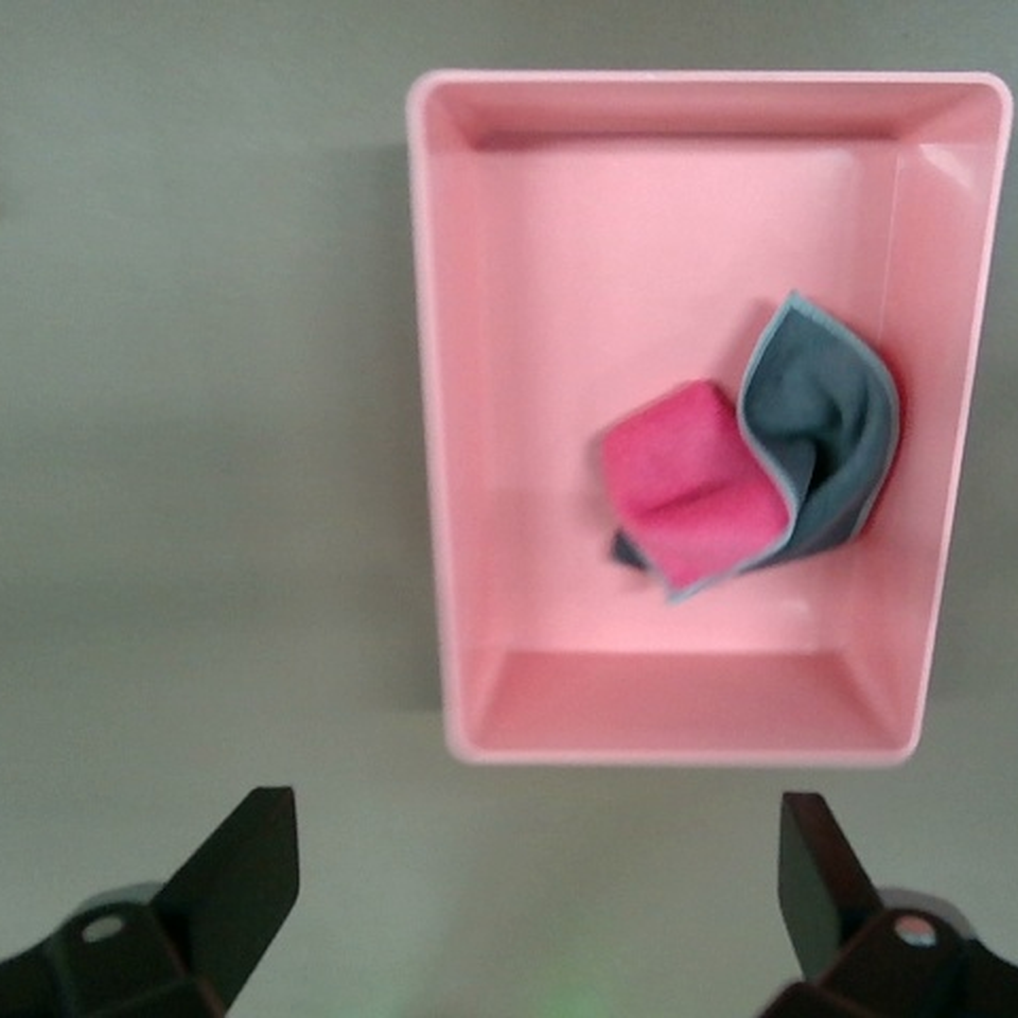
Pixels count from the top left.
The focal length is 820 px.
Input: Teleop here, how wide is the pink bin seen at 514,637 so I can set the jaws? Answer in meters. A rough figure will do. Reply in plain English.
Output: Somewhere near 0.25 meters.
Input: Give me the depth of the cloth seen at 753,469. Answer in meters. A rough figure will do. Reply in plain English.
Output: Somewhere near 0.45 meters.
Input: Let me check the distance from the pink bin seen at 514,637 to the cloth seen at 753,469. Answer in meters. A rough figure will do. Reply in plain English.
Output: Close to 0.18 meters.
Input: What's the distance to the pink bin seen at 514,637 from the camera position? Answer in meters. A rough figure will do. Reply in plain English.
Output: That's 0.51 meters.
